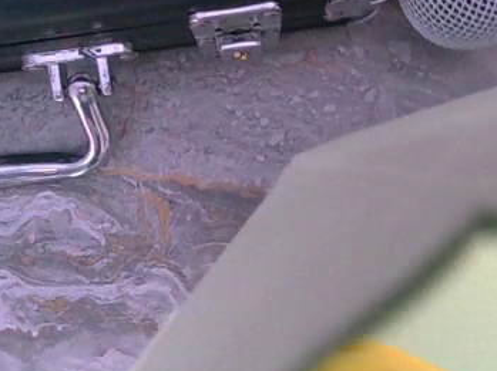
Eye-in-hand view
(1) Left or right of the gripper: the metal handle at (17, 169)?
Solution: Left.
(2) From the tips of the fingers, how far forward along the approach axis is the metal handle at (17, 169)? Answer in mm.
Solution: About 98 mm.
